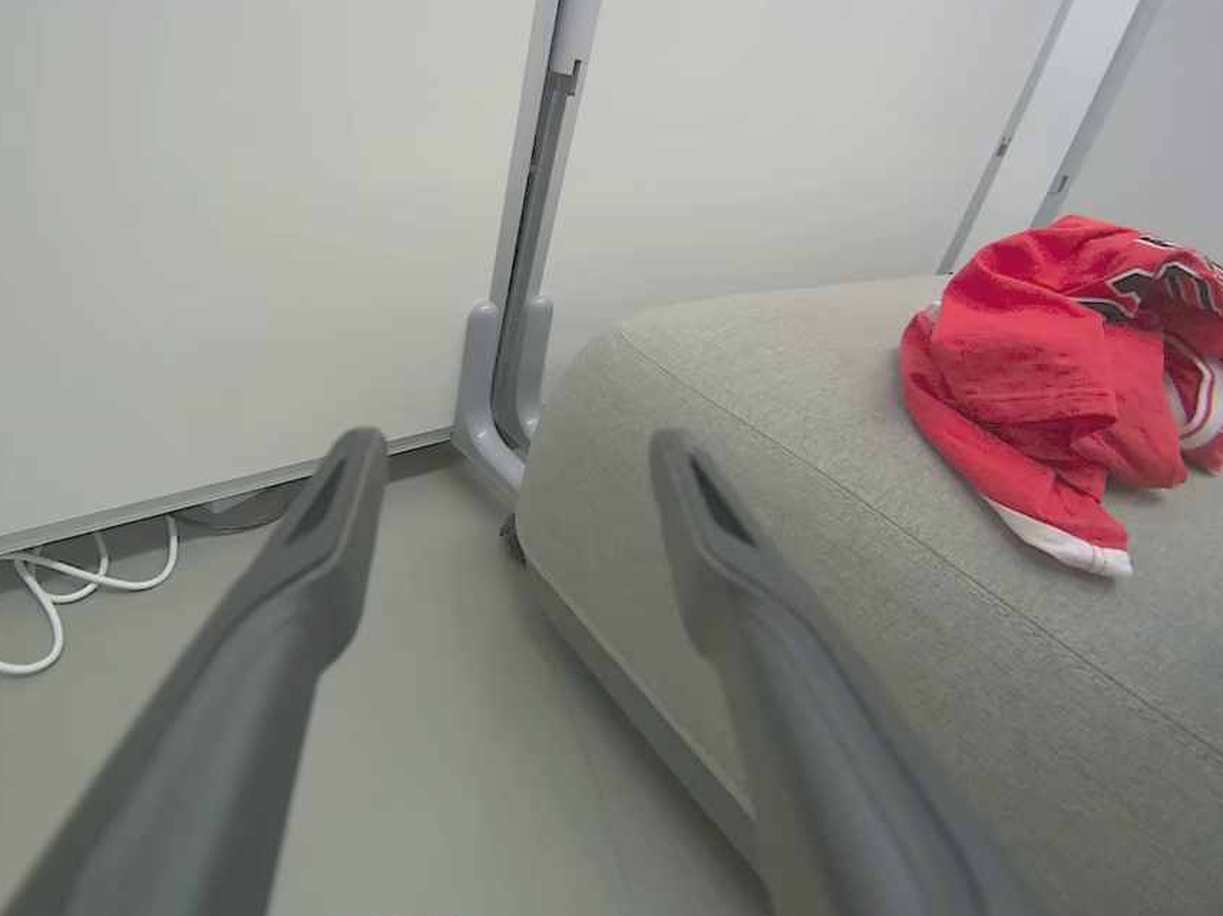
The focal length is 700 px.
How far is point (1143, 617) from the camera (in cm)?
31.0
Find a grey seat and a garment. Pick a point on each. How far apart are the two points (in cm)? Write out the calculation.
Grey seat: at (1189, 720), depth: about 27.8 cm
Garment: at (1087, 366), depth: about 35.1 cm
Gap in the image plane: about 15.1 cm
Depth gap = 35.1 - 27.8 = 7.3 cm
Distance = sqrt(gap in the image plane^2 + depth gap^2) = sqrt(15.1^2 + 7.3^2) = 16.8 cm
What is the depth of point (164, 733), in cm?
6.1
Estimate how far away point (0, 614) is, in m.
0.602
